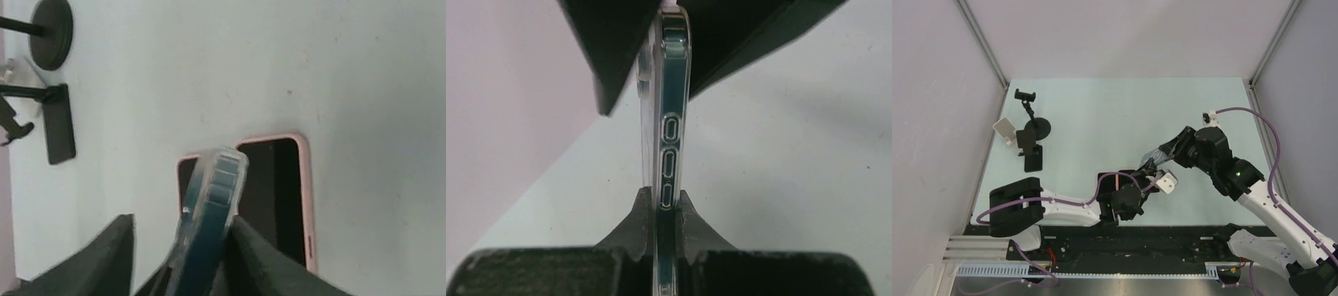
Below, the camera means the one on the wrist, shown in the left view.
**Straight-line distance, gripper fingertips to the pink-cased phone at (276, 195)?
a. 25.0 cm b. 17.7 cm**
a. 25.0 cm

